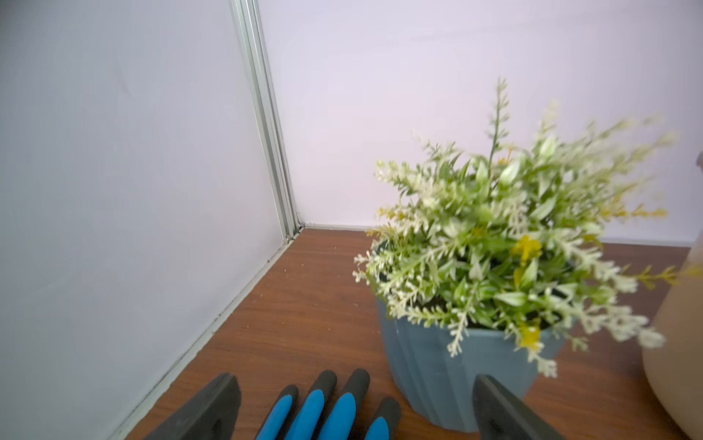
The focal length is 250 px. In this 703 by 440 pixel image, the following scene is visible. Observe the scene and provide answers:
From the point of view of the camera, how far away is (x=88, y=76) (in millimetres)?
225

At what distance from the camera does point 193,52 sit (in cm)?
32.8

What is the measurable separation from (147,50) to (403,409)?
1.421 ft

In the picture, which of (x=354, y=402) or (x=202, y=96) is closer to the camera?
(x=354, y=402)

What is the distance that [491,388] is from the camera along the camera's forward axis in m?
0.08

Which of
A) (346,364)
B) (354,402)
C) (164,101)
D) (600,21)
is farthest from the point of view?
(600,21)

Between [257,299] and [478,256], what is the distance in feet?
1.04

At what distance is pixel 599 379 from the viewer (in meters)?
0.22

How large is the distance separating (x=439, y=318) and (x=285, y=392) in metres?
0.17

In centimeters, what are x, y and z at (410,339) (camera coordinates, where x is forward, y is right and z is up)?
(14.8, 3.5, -5.8)

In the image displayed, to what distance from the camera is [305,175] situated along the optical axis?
1.750ft

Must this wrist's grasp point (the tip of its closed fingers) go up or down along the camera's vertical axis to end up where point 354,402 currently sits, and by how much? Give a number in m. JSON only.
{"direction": "down", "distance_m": 0.074}

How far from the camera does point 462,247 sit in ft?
0.40

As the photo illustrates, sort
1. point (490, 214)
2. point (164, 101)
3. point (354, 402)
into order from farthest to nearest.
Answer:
point (164, 101)
point (354, 402)
point (490, 214)

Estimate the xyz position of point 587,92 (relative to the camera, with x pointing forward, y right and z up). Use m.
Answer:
(0.361, 0.346, 0.197)

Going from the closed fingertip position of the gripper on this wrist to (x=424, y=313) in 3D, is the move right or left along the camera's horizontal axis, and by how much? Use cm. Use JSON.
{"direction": "right", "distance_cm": 3.9}

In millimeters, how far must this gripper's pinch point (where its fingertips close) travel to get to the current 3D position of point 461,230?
81

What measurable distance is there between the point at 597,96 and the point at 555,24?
0.382 feet

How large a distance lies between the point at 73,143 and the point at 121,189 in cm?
5.0

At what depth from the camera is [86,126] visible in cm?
22.5

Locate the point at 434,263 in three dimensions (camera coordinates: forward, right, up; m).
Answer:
(0.127, 0.043, -0.013)

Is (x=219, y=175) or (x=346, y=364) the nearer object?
(x=346, y=364)

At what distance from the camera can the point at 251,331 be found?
0.994ft

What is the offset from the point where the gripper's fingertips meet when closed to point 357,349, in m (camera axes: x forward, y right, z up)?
(0.176, 0.006, -0.065)

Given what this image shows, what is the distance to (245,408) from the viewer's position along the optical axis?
0.739 ft

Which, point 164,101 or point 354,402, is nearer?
point 354,402

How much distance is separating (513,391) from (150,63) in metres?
0.44
